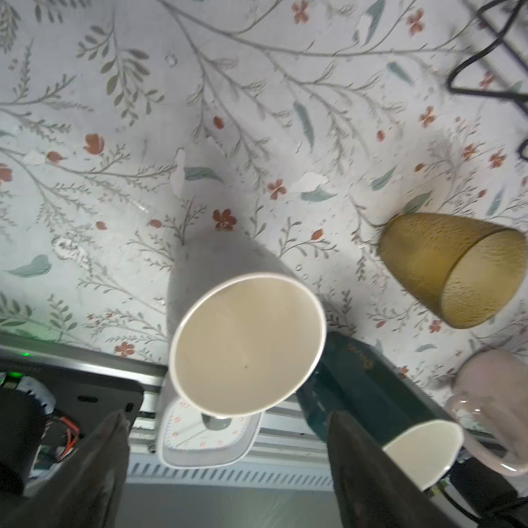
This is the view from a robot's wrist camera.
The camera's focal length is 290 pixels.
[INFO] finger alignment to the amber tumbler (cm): 14.2 to the right, 0.3 up
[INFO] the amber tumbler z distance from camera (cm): 18.9
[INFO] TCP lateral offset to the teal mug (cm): 9.3 to the right
